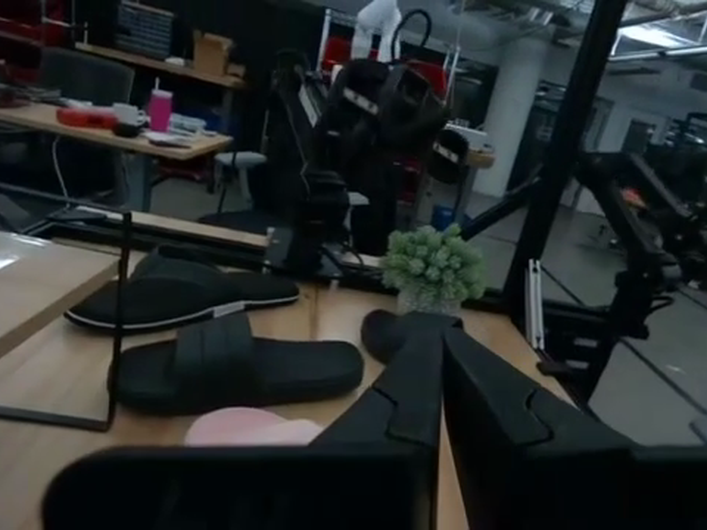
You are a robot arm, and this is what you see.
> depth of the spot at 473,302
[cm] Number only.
83.1
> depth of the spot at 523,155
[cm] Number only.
494.7
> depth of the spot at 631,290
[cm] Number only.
86.1
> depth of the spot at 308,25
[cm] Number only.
383.5
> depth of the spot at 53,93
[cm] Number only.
254.7
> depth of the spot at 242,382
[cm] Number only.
44.1
